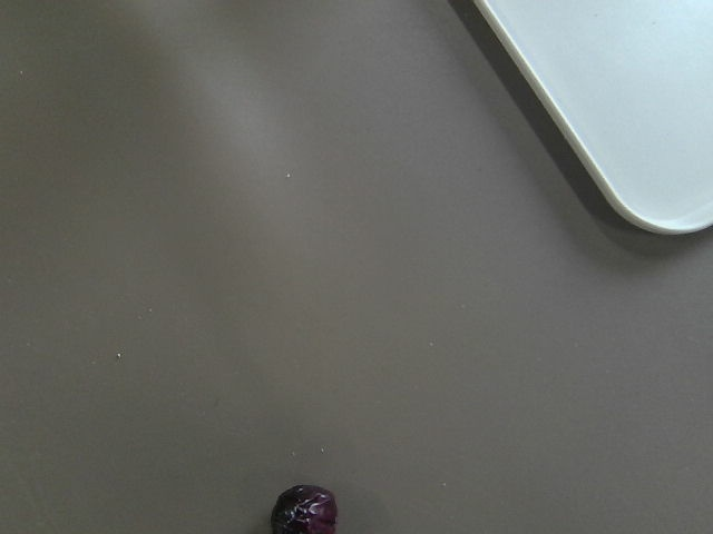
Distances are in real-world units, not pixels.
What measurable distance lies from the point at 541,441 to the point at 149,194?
22.5 centimetres

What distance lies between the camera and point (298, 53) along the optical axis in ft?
0.930

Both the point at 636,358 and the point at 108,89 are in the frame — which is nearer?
the point at 636,358

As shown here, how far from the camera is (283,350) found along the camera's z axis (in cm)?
24.6

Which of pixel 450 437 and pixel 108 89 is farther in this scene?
pixel 108 89

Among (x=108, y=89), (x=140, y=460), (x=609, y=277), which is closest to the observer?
(x=140, y=460)

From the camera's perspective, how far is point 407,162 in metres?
0.269

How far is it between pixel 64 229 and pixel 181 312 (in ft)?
0.244

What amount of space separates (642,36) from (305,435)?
0.280 metres

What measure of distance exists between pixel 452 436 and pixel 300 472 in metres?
0.071

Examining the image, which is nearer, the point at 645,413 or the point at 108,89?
the point at 645,413

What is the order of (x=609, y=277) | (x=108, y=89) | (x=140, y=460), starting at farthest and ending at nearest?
(x=108, y=89) > (x=609, y=277) > (x=140, y=460)

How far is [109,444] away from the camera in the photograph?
0.236 metres

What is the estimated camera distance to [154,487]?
0.232 m

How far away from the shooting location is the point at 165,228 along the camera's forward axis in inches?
10.23

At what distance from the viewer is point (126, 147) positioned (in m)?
0.270

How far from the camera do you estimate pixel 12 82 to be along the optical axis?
0.911ft

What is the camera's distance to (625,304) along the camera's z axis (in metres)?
0.253

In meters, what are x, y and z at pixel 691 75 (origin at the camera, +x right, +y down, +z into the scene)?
(0.183, -0.107, 0.282)

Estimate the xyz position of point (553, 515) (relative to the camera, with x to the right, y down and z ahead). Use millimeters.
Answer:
(87, 110, 231)

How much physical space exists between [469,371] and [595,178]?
11.8 centimetres

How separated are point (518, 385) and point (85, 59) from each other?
283 millimetres

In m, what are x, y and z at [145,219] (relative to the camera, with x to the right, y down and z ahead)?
(-0.106, -0.025, 0.261)
